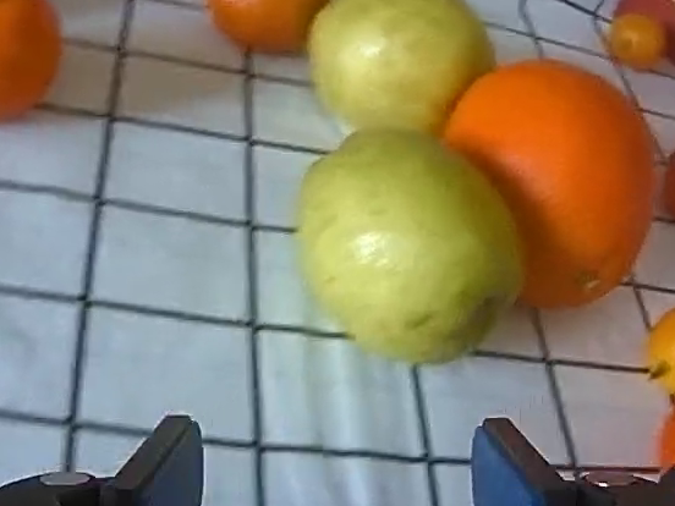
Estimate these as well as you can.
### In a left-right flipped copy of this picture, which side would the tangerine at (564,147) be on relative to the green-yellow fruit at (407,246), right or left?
Left

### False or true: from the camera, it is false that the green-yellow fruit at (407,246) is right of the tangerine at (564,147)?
True

